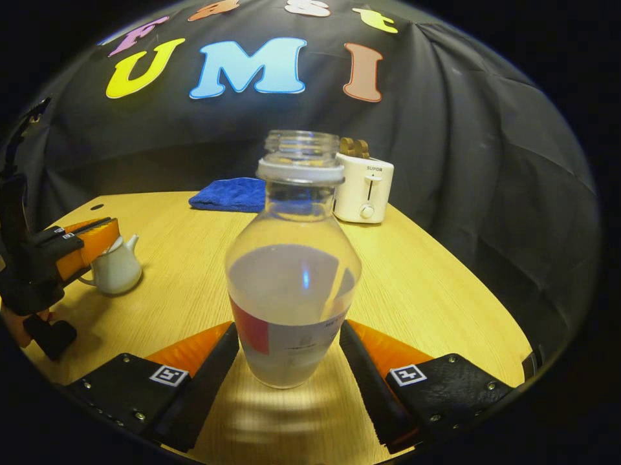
Query: Depth to the spot at pixel <138, 281>, please.
(A) 41.1 cm
(B) 20.6 cm
Result: (B)
Query: Depth to the spot at pixel <200, 108>, please.
(A) 26.2 cm
(B) 44.4 cm
Result: (B)
Query: Depth to the spot at pixel <299, 313>, please.
(A) 1.8 cm
(B) 16.3 cm
(C) 7.8 cm
(D) 3.8 cm
Result: (C)
Query: Depth to the spot at pixel <343, 123>, please.
(A) 53.6 cm
(B) 31.3 cm
Result: (A)
Query: Depth to the spot at pixel <403, 250>, please.
(A) 18.1 cm
(B) 74.4 cm
(C) 150.9 cm
(D) 36.6 cm
Result: (D)
Query: Depth to the spot at pixel <363, 346>, please.
(A) 10.3 cm
(B) 2.8 cm
(C) 5.3 cm
(D) 19.7 cm
Result: (A)
Query: Tell me the distance from the viewpoint to the spot at pixel <283, 226>.
(A) 2.1 cm
(B) 8.1 cm
(C) 4.1 cm
(D) 1.0 cm
Result: (B)
